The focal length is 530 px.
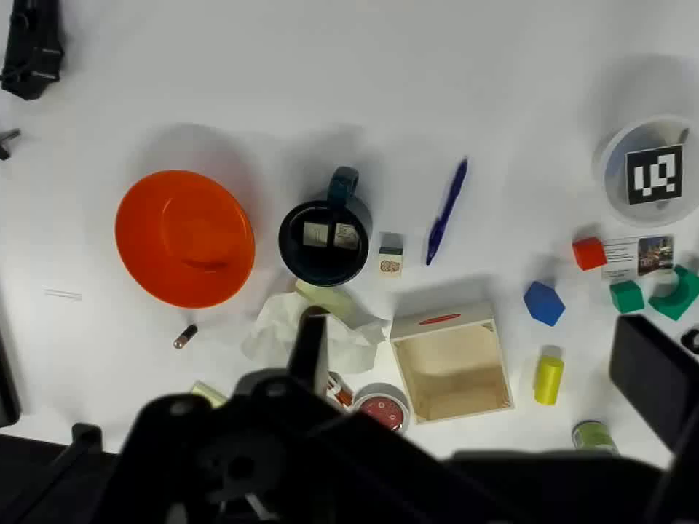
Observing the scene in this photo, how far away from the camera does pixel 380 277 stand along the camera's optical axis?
0.708 metres

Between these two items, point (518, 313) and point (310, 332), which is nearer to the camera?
point (310, 332)

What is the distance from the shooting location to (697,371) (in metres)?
0.123

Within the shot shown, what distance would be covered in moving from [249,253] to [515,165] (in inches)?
13.81

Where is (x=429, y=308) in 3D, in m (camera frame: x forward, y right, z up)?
(0.717, 0.109, -0.063)

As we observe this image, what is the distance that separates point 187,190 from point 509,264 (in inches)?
16.69

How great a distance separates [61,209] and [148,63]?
244 millimetres

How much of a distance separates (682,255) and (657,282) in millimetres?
44

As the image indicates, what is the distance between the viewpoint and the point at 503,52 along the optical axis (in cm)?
59.7

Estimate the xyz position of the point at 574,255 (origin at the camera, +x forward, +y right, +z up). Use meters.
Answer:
(0.662, 0.283, 0.009)

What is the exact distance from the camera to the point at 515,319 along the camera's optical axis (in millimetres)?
704

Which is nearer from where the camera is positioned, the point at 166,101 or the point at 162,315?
the point at 166,101

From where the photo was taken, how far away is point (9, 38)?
64.3 cm

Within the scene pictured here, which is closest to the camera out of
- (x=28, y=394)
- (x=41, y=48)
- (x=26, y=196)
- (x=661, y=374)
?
(x=661, y=374)

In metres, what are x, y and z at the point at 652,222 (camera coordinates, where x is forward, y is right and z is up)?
(0.562, 0.326, 0.043)

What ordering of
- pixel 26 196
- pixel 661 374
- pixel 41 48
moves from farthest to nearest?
pixel 26 196, pixel 41 48, pixel 661 374

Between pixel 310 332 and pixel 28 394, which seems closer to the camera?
pixel 310 332

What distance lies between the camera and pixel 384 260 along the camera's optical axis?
2.223 ft

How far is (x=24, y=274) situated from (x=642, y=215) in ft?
2.702

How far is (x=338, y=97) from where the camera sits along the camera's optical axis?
0.642 metres

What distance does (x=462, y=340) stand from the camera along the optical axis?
72.3 centimetres

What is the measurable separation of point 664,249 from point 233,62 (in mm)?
572

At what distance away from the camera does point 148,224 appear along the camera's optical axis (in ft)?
2.327
